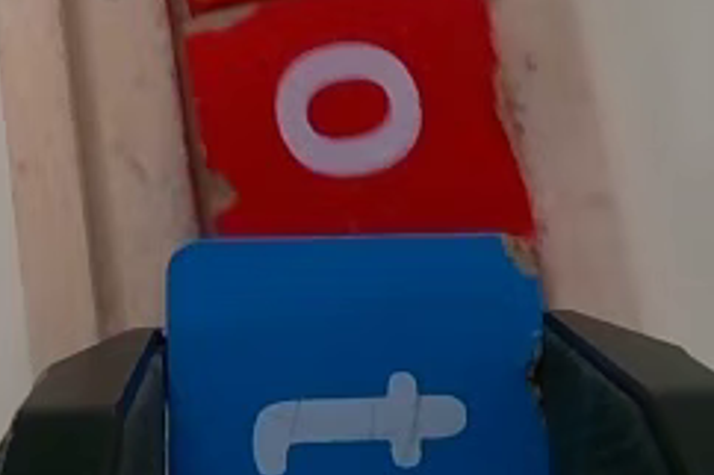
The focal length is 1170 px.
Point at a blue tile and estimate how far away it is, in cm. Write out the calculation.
Position in the image: (355, 423)
Endpoints: (173, 436), (542, 423)
Size in pixels = sqrt((542 - 173)^2 + (436 - 423)^2) = 369 px
Physical size ≈ 3.0 cm
Distance from the camera = focal length * physical size / size in pixels = 1170 * 3.0 / 369 = 9.5 cm
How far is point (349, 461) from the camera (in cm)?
9.3
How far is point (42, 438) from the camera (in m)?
0.07
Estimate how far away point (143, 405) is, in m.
0.09
